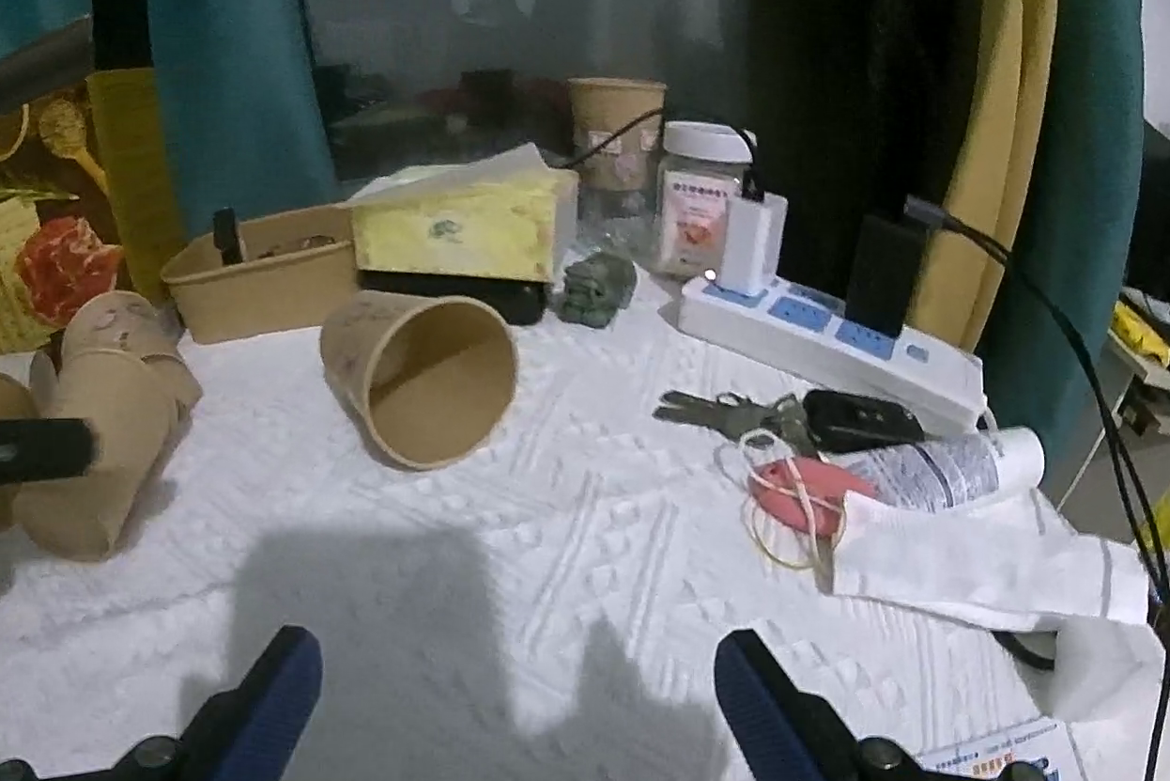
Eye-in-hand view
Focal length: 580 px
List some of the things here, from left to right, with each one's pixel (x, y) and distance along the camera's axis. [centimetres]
- brown paper cup: [122, 320]; 26.7 cm
- brown paper cup: [130, 412]; 22.0 cm
- brown paper cup: [173, 372]; 27.2 cm
- brown cardboard tray: [299, 267]; 33.3 cm
- brown paper cup: [427, 381]; 27.0 cm
- yellow tissue box: [508, 216]; 29.1 cm
- brown paper cup: [601, 107]; 34.0 cm
- clear plastic jar: [703, 165]; 32.5 cm
- white charger: [754, 227]; 28.3 cm
- white power strip: [803, 332]; 27.9 cm
- red oval key fob: [821, 479]; 20.8 cm
- black car key: [838, 422]; 23.7 cm
- white tube: [976, 469]; 19.6 cm

